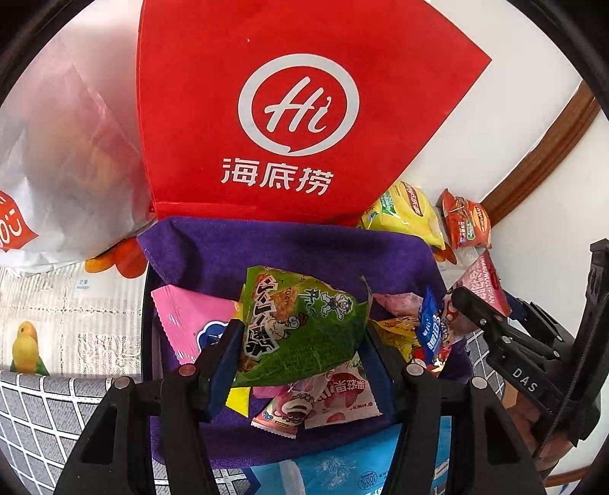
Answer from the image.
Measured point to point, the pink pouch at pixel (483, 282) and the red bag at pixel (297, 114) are 19.4 cm apart.
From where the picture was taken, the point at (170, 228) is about 18.6 cm away.
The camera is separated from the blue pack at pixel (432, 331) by 17.1 cm.
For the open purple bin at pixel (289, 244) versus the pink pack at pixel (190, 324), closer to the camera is the pink pack.
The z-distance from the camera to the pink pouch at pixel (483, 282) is 14.9 cm.
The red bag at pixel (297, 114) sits 13.8 cm from the camera.
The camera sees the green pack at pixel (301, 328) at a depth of 9.9 cm.
